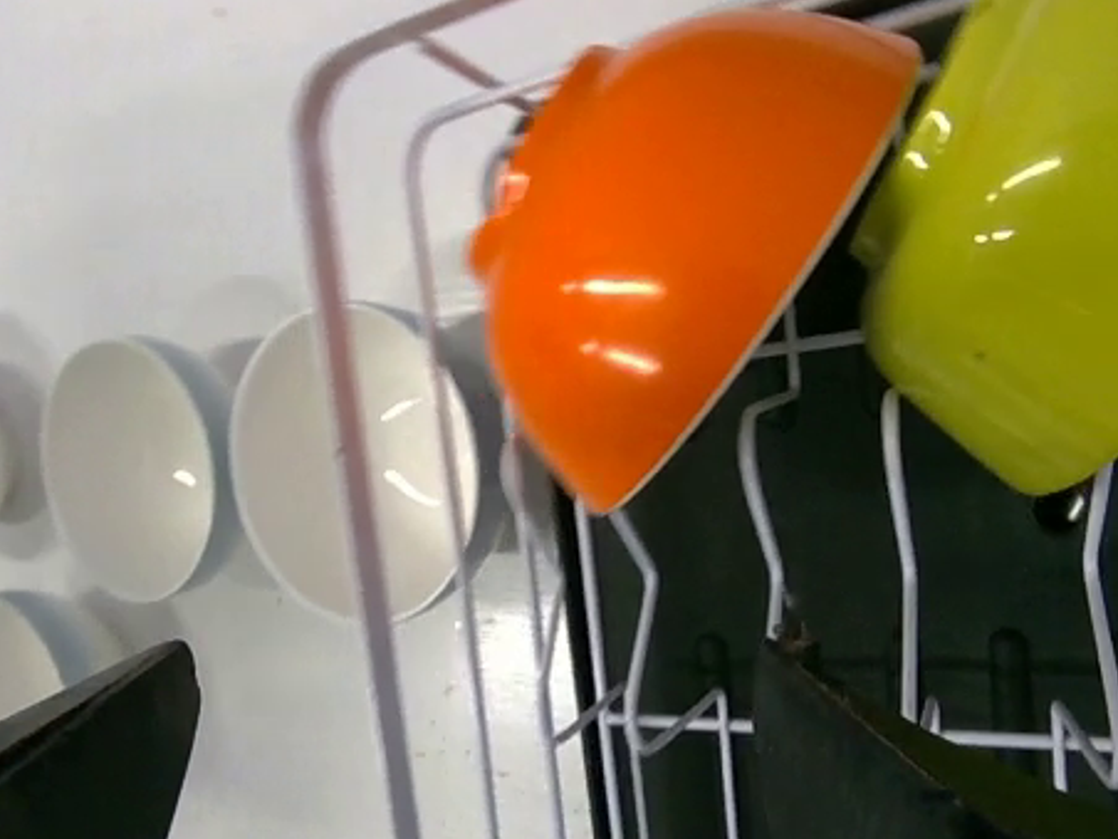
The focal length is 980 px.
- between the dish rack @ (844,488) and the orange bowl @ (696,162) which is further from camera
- The dish rack lies farther out.
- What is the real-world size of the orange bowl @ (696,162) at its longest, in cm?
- It's about 9.4cm long.
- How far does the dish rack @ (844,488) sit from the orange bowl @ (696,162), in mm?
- It's about 129mm.
